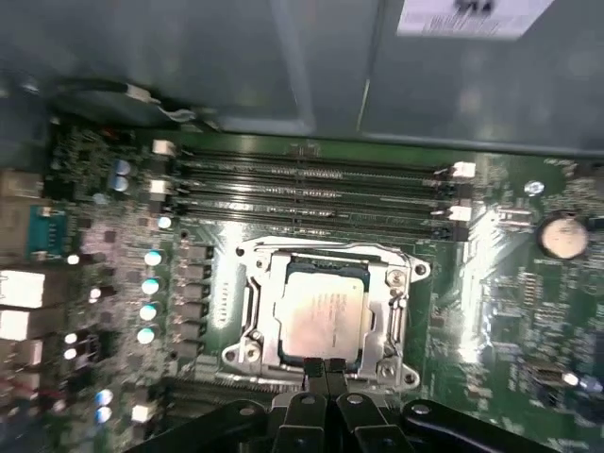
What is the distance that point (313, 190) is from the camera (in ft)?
0.640

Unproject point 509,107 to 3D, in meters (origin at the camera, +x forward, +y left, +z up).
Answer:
(0.136, -0.077, 0.045)

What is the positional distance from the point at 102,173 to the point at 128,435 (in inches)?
5.76

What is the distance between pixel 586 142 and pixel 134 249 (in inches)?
9.03

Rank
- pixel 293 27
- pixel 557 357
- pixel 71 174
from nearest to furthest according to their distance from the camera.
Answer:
pixel 293 27 < pixel 557 357 < pixel 71 174

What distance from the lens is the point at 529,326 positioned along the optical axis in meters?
0.186

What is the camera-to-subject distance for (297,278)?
0.189m

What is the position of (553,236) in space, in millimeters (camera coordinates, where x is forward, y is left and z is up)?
(180, -123, -3)

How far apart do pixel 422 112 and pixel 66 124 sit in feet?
0.627

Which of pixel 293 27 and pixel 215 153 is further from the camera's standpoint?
pixel 215 153

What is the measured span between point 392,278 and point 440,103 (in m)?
0.086

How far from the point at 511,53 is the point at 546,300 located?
137 mm

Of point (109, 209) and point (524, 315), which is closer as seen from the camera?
point (524, 315)

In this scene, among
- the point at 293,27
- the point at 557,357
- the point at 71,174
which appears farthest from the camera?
the point at 71,174

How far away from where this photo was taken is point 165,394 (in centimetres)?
19.6

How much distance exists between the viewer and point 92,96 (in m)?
0.162

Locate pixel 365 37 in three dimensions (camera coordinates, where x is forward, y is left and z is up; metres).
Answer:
(0.098, -0.017, 0.051)

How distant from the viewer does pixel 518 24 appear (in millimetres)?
86

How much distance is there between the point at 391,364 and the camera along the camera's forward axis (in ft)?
0.609

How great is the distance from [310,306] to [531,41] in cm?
13.9

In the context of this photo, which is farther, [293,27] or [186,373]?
[186,373]

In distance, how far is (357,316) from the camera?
18.6 centimetres

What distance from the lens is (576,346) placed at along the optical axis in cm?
18.4
